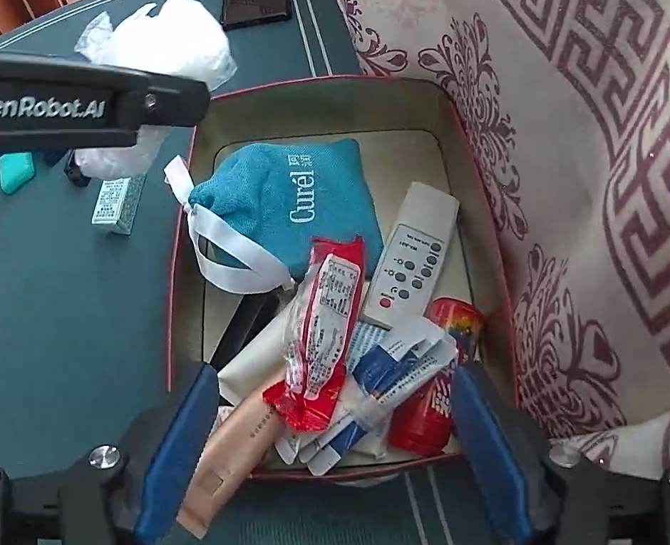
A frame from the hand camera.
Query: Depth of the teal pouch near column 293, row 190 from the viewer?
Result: Close to 25.8 cm.
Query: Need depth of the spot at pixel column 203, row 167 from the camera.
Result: Around 28.9 cm.
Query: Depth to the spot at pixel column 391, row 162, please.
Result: Depth: 32.4 cm.
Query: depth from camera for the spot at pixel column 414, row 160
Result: About 32.4 cm from the camera.
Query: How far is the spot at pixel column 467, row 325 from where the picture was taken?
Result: 24.7 cm from the camera.
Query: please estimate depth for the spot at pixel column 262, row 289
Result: I'd estimate 24.2 cm.
